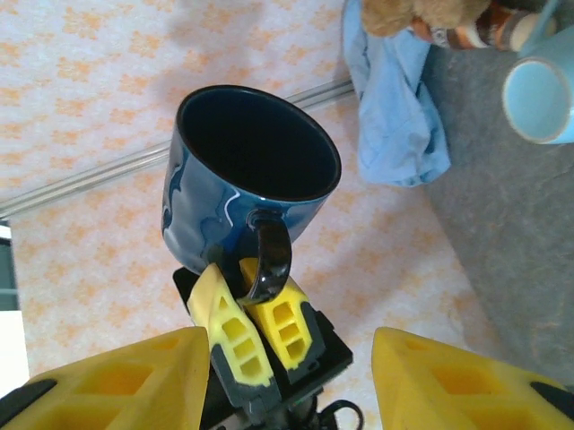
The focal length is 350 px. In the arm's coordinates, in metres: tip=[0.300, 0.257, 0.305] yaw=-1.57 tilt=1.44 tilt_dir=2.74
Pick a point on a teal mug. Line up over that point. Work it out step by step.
Teal mug: at (539, 85)
Going straight down, the gripper lands: right of the image
Offset right in the image: about -0.055 m
Offset up in the image: about -0.133 m
Image right, in the arm's axes = (cos(yaw), sin(yaw)) = (cos(-1.57), sin(-1.57)) = (0.001, -1.000)
Image up, in the arm's axes = (-sin(yaw), cos(yaw)) = (1.000, 0.001)
Move = offset right * image right + offset up * image up = -0.055 * (0.001, -1.000) + (-0.133) * (1.000, 0.001) = (-0.133, 0.055) m
Goal = tip + move = (0.300, 0.257) + (-0.133, 0.055) = (0.167, 0.312) m
Length of the move = sqrt((-0.133)^2 + 0.055^2) = 0.144 m
Lined up already (within 0.02 m)? 0.144 >= 0.02, so no
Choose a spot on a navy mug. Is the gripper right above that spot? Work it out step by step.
Navy mug: at (254, 169)
Going straight down, the gripper lands: right of the image
Offset right in the image: about -0.065 m
Offset up in the image: about -0.147 m
Image right, in the arm's axes = (cos(yaw), sin(yaw)) = (cos(-1.57), sin(-1.57)) = (0.001, -1.000)
Image up, in the arm's axes = (-sin(yaw), cos(yaw)) = (1.000, 0.001)
Move = offset right * image right + offset up * image up = -0.065 * (0.001, -1.000) + (-0.147) * (1.000, 0.001) = (-0.147, 0.065) m
Goal = tip + move = (0.300, 0.257) + (-0.147, 0.065) = (0.153, 0.322) m
Length of the move = sqrt((-0.147)^2 + 0.065^2) = 0.161 m
Lined up (within 0.02 m)? 0.161 >= 0.02, so no
